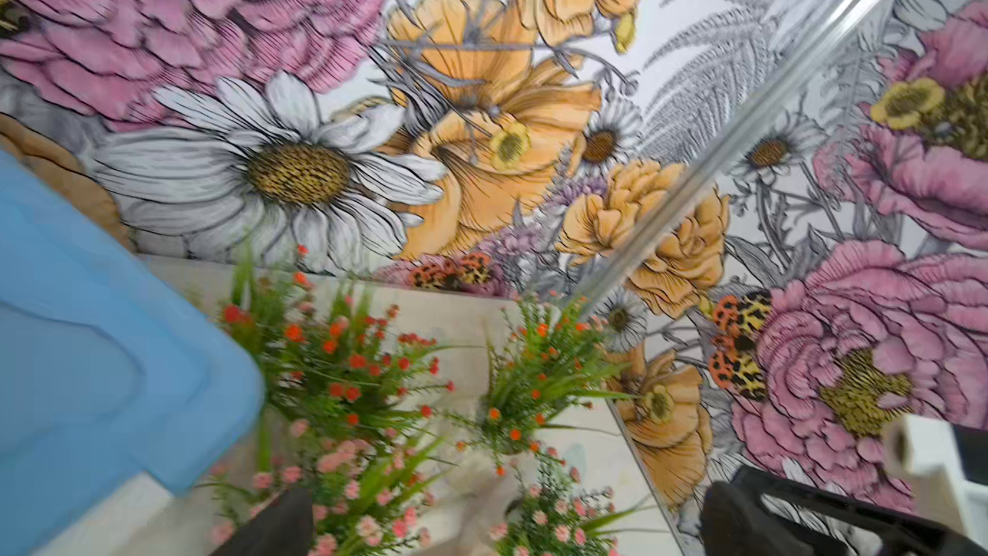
Which side would I find the potted gypsophila at pixel x=530, y=372 on relative to my fingers, left or right?
It's right for the potted gypsophila at pixel x=530, y=372.
Distance from the jaw tips to the potted gypsophila at pixel x=530, y=372 along the approach axis? A rough figure will do.
28 cm forward.
